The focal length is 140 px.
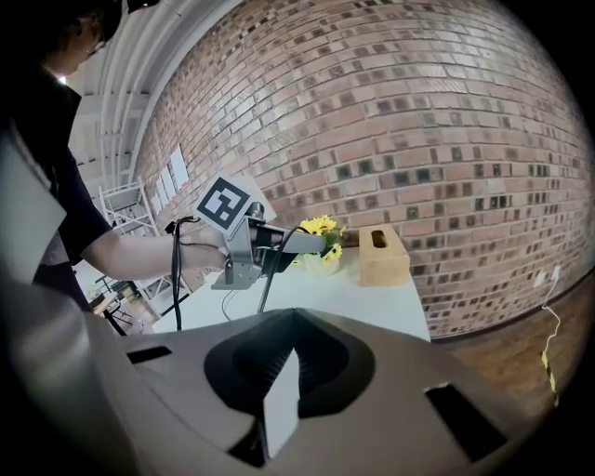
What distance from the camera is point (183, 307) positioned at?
0.440 m

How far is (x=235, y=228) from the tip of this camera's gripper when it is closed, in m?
0.100

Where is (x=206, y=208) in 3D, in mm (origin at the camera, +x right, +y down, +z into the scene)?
(-106, -33, 148)

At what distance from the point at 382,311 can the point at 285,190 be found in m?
0.519

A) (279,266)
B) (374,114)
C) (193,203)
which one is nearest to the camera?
(279,266)

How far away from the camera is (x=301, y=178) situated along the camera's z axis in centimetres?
51.3

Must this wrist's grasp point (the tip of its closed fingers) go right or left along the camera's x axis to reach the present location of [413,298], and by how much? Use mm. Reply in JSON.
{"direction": "right", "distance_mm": 259}

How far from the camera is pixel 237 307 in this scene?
389 millimetres

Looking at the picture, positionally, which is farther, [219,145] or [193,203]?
[193,203]

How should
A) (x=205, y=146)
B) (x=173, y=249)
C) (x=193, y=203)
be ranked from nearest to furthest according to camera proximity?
(x=173, y=249)
(x=205, y=146)
(x=193, y=203)

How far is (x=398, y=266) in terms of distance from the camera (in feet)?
0.885

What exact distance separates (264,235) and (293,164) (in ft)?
1.390

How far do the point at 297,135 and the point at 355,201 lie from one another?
0.321m

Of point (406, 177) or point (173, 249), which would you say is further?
point (406, 177)

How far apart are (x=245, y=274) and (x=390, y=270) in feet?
0.993

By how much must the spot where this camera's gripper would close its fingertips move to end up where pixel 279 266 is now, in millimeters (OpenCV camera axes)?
(-21, -3, 123)

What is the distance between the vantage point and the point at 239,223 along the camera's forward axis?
0.154 metres

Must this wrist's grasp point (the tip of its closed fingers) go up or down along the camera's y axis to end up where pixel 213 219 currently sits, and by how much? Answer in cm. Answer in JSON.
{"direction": "up", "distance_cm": 7.2}

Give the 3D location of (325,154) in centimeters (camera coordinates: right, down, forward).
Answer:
(10.3, -28.5, 44.4)

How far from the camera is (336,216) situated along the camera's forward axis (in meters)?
0.519

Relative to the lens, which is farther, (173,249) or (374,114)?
(374,114)

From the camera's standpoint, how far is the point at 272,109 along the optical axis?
434mm

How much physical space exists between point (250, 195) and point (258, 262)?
0.304 ft

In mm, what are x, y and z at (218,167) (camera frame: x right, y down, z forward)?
(-421, -368, 652)

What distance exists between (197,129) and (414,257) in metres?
1.270

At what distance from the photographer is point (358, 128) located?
0.366 meters

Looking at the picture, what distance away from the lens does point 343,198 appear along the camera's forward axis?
0.481 metres
